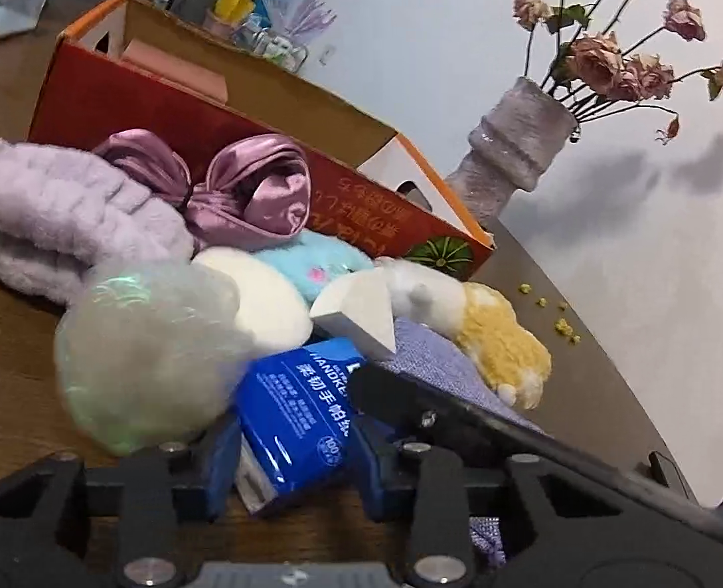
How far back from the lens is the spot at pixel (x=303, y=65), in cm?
200.9 centimetres.
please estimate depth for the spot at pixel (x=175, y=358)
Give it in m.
0.130 metres.
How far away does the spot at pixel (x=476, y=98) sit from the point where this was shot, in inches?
46.0 inches.
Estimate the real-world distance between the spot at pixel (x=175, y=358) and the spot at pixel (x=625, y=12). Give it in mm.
1118 millimetres.
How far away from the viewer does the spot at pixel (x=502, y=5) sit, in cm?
115.1 centimetres.
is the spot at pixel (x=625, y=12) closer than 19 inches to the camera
No.
